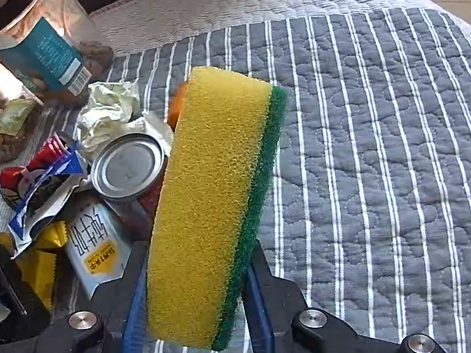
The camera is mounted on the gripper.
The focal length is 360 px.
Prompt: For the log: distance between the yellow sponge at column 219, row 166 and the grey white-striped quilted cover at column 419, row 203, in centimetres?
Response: 20.3cm

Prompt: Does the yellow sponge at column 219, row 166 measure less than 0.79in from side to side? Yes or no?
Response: No

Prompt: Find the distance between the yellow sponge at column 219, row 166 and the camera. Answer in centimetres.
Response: 10.6cm

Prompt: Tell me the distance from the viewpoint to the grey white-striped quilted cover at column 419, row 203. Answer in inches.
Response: 9.1in

